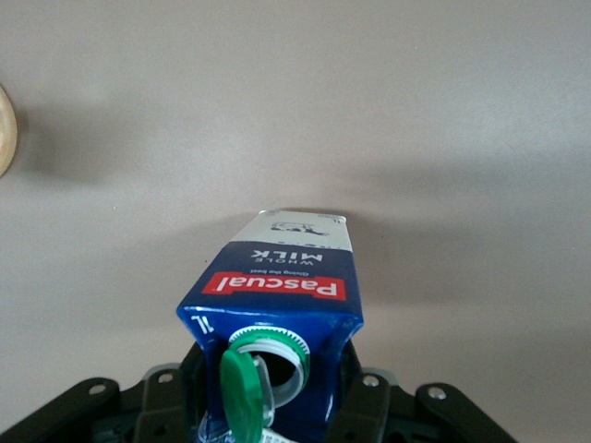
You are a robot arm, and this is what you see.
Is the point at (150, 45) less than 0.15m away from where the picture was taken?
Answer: No.
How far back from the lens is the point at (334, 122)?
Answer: Approximately 0.337m.
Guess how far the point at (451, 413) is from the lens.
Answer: Approximately 0.097m.
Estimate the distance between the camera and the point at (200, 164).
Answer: Approximately 0.347m.
